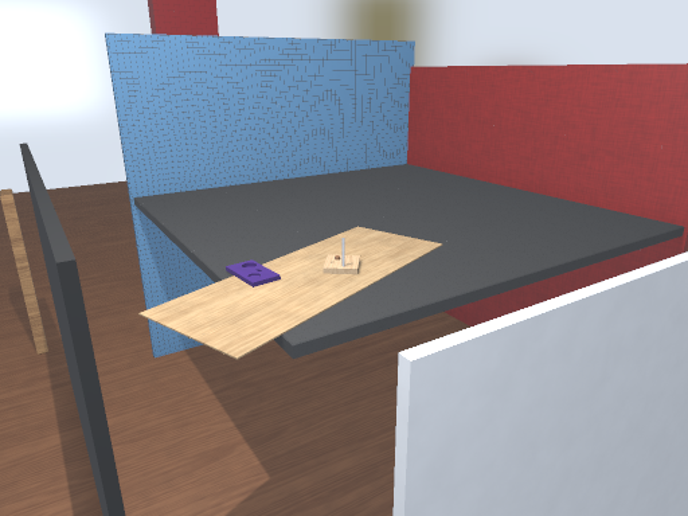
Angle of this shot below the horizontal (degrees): 20
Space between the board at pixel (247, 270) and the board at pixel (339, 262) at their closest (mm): 90
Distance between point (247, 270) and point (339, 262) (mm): 190
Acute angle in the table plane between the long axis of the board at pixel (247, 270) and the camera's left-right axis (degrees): 52
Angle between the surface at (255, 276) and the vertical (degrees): 88
